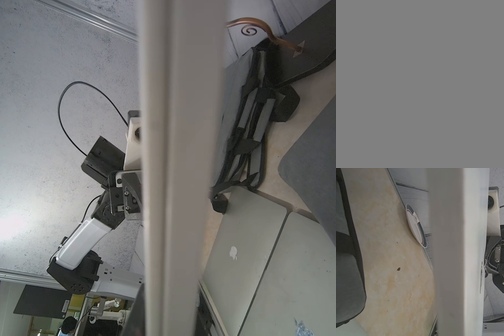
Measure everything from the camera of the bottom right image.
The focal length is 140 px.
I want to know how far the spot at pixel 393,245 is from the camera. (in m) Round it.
About 0.50 metres.
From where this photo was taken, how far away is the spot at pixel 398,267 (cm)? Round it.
About 49 centimetres.
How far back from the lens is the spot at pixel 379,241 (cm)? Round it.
About 46 centimetres.
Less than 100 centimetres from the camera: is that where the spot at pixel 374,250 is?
Yes.
